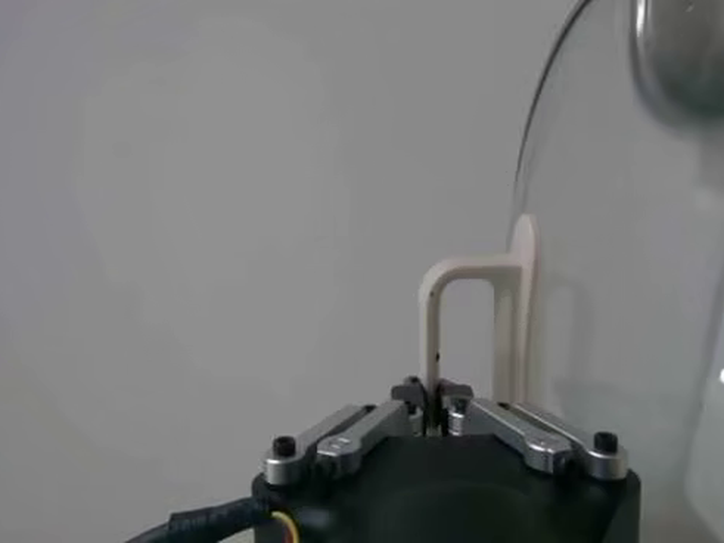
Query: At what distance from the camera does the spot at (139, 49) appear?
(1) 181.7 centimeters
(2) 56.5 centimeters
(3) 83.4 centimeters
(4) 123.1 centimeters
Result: (2)
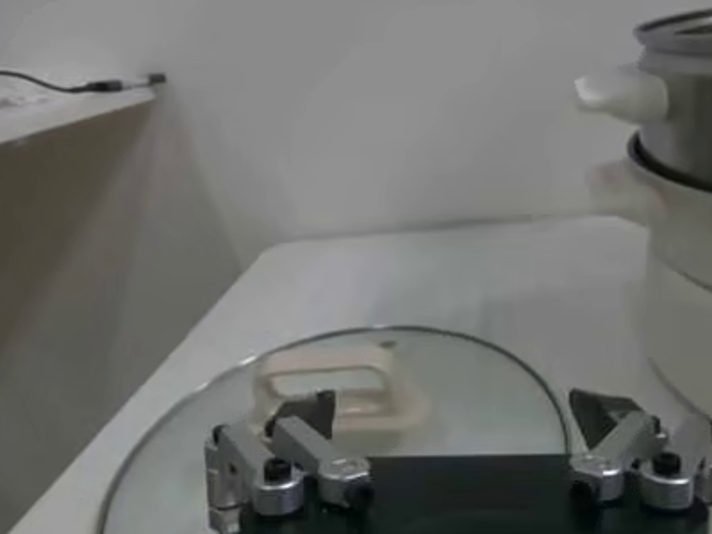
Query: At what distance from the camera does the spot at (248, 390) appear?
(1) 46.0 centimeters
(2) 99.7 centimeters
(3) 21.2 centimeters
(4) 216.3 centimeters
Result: (1)
